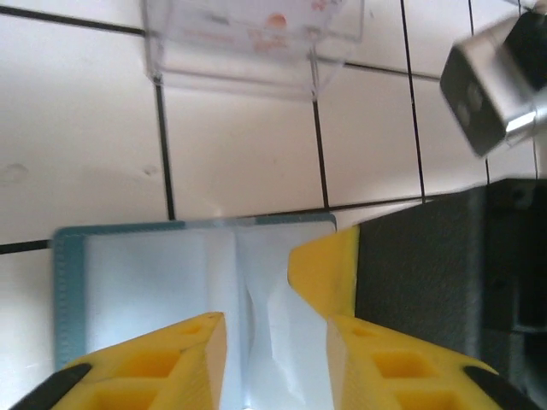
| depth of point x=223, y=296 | 17.7 cm |
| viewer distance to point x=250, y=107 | 19.7 cm |
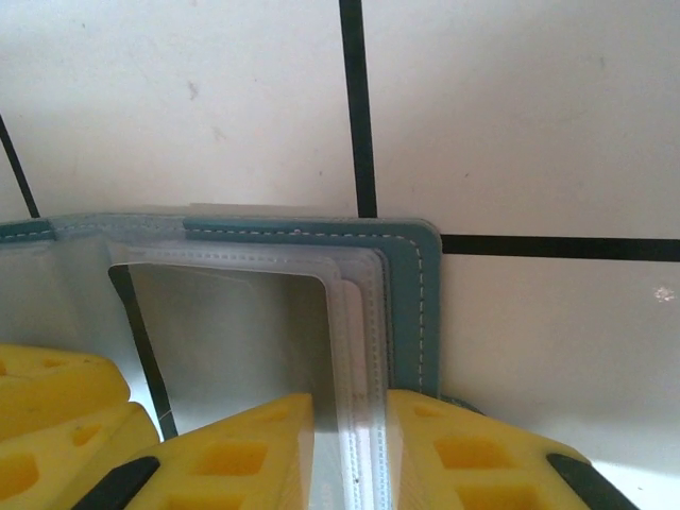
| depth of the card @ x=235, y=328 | 9.8 cm |
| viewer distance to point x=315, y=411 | 10.0 cm |
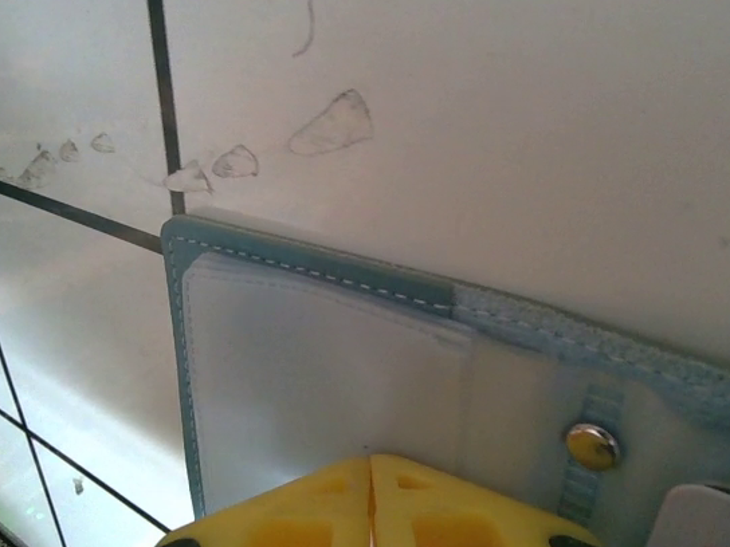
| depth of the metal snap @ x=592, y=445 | 6.9 cm |
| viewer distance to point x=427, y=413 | 8.3 cm |
